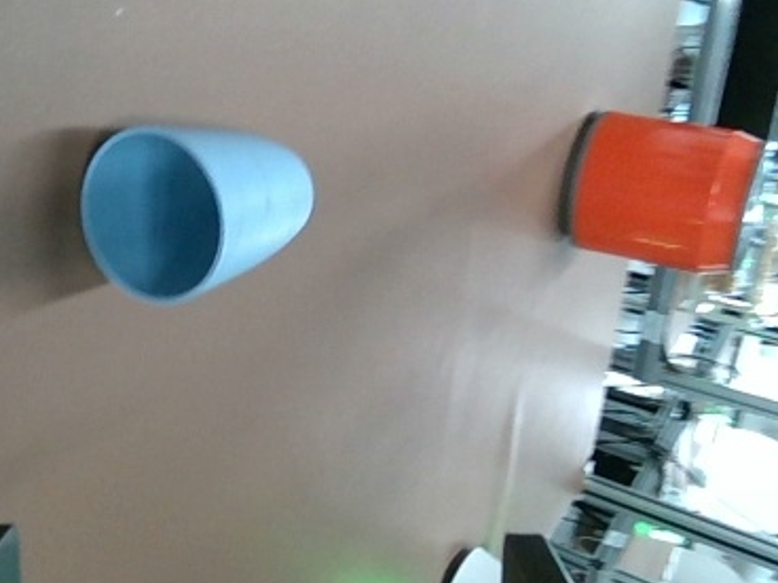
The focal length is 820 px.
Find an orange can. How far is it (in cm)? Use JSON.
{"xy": [656, 191], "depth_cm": 93.0}
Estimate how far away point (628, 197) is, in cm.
94.8
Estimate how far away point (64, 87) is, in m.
0.348
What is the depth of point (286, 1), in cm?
46.3
